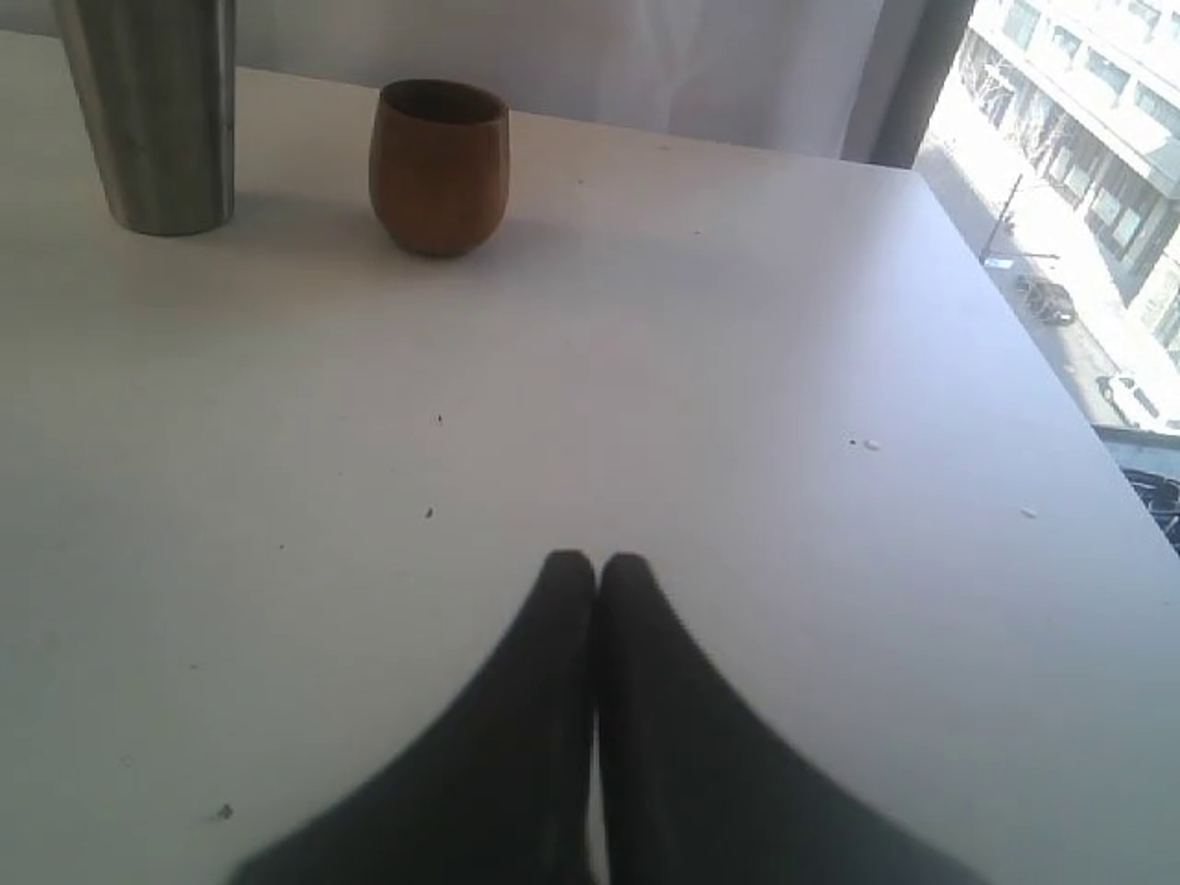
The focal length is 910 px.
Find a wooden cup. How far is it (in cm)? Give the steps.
Position in the image: (439, 166)
Endpoints: (439, 80), (439, 257)
Apparent span = 257 - 80 = 177 px
Real span: about 9.7 cm
Depth = focal length * real span / apparent span = 910 * 9.7 / 177 = 49.9 cm
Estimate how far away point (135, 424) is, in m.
0.357
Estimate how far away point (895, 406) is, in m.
0.446
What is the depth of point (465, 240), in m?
0.490
